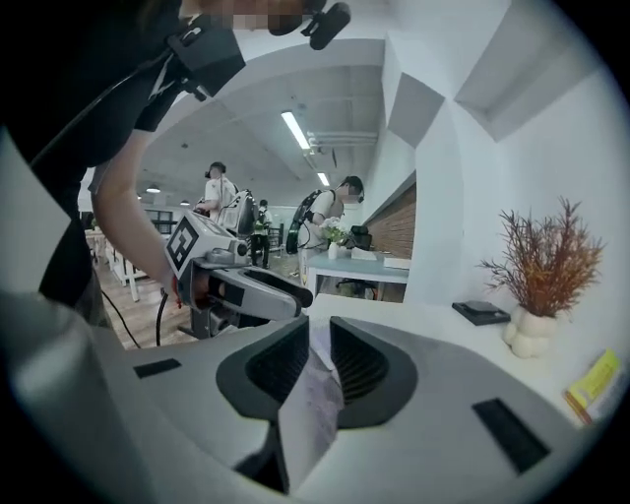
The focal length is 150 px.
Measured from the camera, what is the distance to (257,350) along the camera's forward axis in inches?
2.46

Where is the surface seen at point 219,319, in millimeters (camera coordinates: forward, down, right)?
(148, 83, -117)

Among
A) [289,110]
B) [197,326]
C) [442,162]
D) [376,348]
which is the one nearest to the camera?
[376,348]

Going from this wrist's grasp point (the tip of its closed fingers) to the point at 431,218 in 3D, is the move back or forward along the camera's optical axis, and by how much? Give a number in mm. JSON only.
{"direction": "forward", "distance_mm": 461}

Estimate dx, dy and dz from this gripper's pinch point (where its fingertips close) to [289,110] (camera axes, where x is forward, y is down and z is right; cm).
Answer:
(178.7, -229.9, -45.5)

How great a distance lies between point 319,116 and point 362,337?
3127mm

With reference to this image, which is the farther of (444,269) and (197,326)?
(444,269)

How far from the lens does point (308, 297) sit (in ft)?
0.68

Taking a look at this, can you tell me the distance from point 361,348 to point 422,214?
82.2 cm

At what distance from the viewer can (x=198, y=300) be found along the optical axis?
0.13 meters

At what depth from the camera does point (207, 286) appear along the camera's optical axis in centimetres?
13.0

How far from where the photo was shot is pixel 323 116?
6.911ft

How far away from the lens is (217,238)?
0.16 metres

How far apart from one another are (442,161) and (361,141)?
2.52 meters

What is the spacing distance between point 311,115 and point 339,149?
2.753 ft

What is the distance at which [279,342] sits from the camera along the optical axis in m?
0.07

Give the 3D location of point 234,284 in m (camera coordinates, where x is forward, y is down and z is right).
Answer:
(0.129, 0.034, -0.079)

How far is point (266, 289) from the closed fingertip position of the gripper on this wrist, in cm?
4.9

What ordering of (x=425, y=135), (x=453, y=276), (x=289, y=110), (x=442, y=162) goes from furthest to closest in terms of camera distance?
(x=289, y=110) > (x=425, y=135) > (x=442, y=162) > (x=453, y=276)

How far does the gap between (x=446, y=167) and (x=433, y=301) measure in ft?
1.68

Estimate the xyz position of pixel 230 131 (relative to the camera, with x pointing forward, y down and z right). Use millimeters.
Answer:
(2470, -2551, -1896)

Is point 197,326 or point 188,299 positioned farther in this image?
point 197,326

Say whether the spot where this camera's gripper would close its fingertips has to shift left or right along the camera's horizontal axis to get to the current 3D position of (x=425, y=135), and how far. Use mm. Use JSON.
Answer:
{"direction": "right", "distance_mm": 535}

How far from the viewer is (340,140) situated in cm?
242.0

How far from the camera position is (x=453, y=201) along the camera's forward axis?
15.61 inches

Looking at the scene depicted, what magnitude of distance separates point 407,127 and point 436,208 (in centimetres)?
45.0

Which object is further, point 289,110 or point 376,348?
point 289,110
